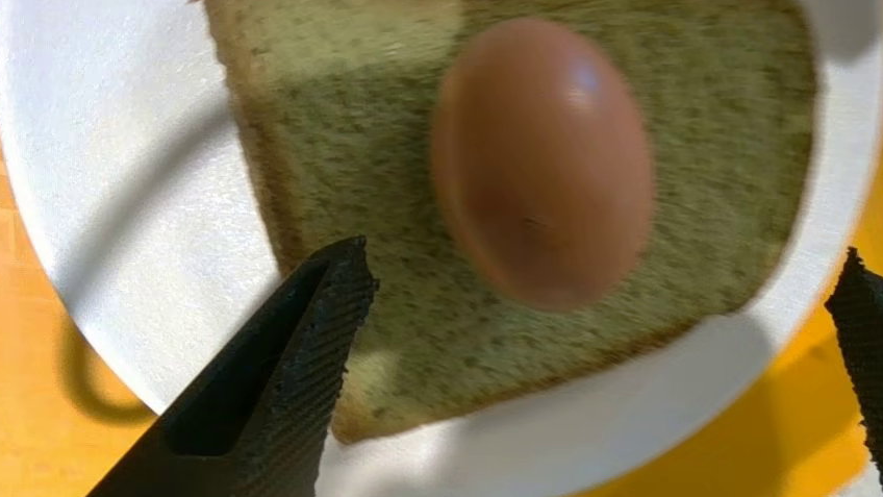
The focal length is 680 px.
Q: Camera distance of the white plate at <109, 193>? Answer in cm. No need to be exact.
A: The depth is 14 centimetres.
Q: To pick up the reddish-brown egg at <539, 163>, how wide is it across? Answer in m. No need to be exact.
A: Looks like 0.04 metres.
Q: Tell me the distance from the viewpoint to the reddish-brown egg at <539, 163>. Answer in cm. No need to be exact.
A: Roughly 12 centimetres.
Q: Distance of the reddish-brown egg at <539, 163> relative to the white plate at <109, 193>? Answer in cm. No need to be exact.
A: Best guess: 9 centimetres.
